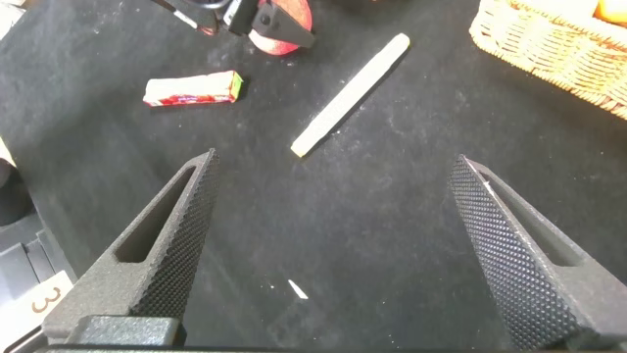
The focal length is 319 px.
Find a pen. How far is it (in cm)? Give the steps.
Location: (350, 95)
Edge pixels: (295, 153), (407, 36)
Size in pixels = sqrt((407 - 295)^2 + (153 - 36)^2) = 162 px
Actual size ≈ 15.6 cm
Depth = focal length * actual size / size in pixels = 319 * 15.6 / 162 = 30.7 cm
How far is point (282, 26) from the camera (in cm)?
28.6
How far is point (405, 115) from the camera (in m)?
0.292
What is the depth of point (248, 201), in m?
0.321
